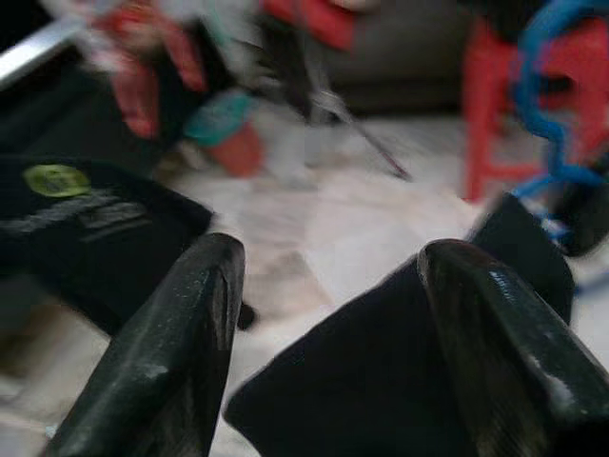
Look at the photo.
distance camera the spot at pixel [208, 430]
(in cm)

7.1 centimeters

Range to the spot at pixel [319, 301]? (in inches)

41.6 inches

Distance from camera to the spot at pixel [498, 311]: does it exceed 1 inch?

yep

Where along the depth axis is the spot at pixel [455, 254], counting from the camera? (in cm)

8.5 centimeters

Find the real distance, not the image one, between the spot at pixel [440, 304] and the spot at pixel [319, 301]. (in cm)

98.6 centimeters

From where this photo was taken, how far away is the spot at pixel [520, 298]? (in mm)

65 millimeters

